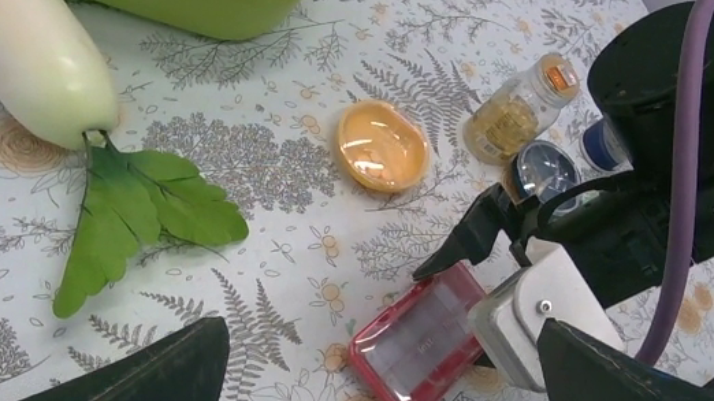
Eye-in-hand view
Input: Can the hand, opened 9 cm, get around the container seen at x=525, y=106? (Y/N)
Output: Y
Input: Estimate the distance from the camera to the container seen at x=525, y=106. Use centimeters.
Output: 41.0
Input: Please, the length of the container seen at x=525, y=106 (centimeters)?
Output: 10.1
